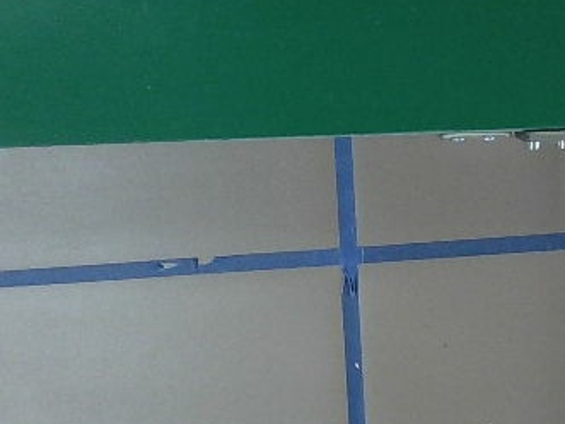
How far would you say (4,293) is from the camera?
0.478m

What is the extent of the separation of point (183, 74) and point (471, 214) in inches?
7.21

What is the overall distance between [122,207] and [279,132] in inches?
5.09

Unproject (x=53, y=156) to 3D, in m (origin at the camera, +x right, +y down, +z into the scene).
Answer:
(-0.129, -0.031, 0.459)

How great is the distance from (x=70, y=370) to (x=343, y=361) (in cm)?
16.5

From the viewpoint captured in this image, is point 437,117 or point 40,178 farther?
point 40,178

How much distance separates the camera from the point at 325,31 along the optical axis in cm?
36.7

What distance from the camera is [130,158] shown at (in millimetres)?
456

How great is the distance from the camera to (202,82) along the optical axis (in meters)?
0.375

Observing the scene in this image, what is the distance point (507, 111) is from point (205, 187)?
176 mm

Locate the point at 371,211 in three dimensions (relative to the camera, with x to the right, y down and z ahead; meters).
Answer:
(0.051, 0.000, 0.453)

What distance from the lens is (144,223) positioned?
0.463 metres

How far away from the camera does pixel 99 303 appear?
0.475 meters

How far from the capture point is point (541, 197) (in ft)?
1.460

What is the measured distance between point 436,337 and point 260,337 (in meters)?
0.105

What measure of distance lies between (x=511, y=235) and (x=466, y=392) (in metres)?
0.101

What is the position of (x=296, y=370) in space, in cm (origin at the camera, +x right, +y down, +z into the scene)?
(0.8, 9.5, 47.6)

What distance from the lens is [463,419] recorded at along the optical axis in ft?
1.561

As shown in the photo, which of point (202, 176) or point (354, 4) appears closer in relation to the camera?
point (354, 4)

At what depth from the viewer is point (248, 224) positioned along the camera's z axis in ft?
1.508
